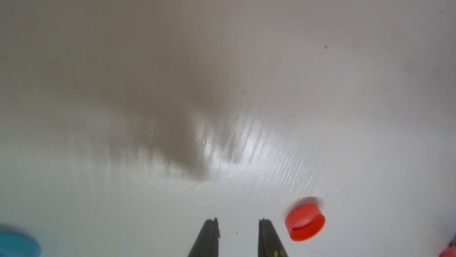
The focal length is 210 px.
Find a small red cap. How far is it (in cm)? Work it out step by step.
Position in the image: (305, 221)
Opposite edges: (288, 230), (321, 213)
Size in the image = √((321 − 288)² + (230 − 213)²) = 37 px
Real size ≈ 2.5 cm
Distance from the camera = focal length × real size ÷ size in the image = 210 × 2.5 ÷ 37 = 14.2 cm
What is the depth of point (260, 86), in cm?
8.8
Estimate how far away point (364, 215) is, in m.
0.166
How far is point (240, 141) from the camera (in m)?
0.100
